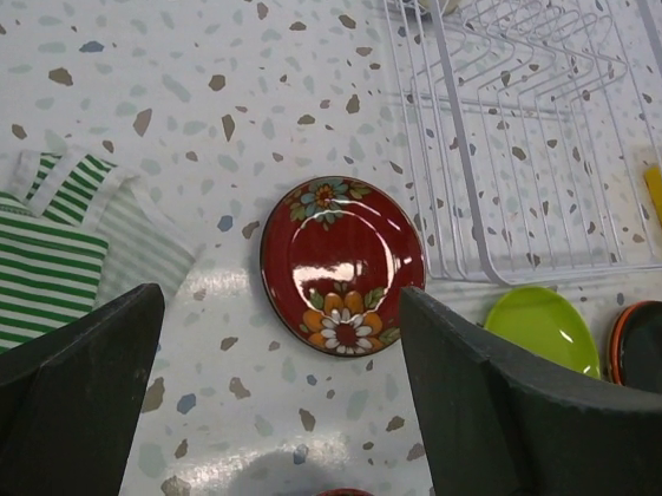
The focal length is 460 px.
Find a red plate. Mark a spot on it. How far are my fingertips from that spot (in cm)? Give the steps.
Where the fingertips would meet: at (279, 292), depth: about 14.8 cm
Red plate: at (340, 247), depth: about 41.9 cm
Forward = object depth - fingertip depth = 41.9 - 14.8 = 27.1 cm
Right of the fingertips: about 4.0 cm
Down from the fingertips: about 0.4 cm
Distance = sqrt(forward^2 + right^2 + down^2) = sqrt(27.1^2 + 4.0^2 + 0.4^2) = 27.4 cm
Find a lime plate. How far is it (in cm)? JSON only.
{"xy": [531, 318], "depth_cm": 47.7}
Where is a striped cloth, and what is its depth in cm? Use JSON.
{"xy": [7, 276], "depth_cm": 31.2}
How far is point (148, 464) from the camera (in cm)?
32.6
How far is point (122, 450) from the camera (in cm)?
11.4
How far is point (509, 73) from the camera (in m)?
0.576
